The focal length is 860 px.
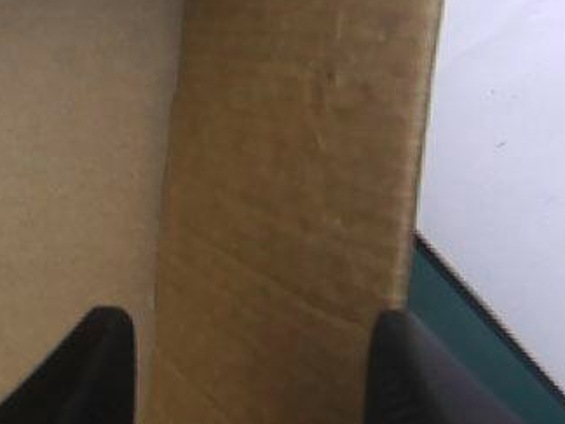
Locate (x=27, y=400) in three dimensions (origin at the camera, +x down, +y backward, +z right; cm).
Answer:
(2.0, -9.2, -2.7)

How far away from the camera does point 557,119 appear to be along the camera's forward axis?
33.7cm

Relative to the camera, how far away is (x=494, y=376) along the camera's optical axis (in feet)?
0.820

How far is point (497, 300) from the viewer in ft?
1.125

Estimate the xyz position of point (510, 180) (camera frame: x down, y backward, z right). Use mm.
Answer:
(-13, -340, 88)

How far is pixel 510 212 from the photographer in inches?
13.42

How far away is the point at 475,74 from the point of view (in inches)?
13.35

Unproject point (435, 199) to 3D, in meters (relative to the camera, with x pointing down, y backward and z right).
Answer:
(-0.005, -0.343, 0.060)

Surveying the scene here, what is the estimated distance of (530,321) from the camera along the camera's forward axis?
0.342 meters

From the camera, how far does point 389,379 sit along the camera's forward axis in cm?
10.7

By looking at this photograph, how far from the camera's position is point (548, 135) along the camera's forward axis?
0.338 metres

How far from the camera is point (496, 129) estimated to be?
0.339 metres
